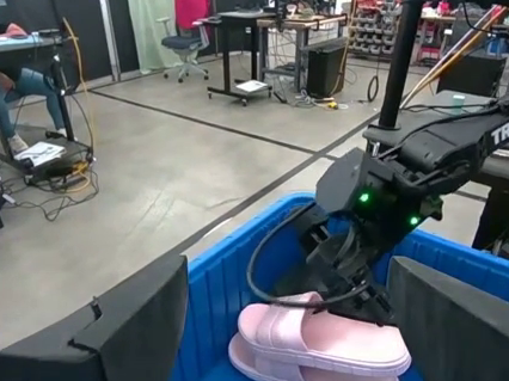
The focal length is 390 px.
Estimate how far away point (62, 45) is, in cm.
267.7
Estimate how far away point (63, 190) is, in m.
2.791
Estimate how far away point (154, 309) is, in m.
0.079
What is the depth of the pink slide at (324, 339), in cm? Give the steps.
True size ≈ 7.4 cm
Edge pixels: (320, 367), (329, 313)
Apparent size = √((329 - 320)² + (367 - 313)²) = 55 px
Distance from the camera = focal length · true size / apparent size = 390 · 7.4 / 55 = 52.5 cm
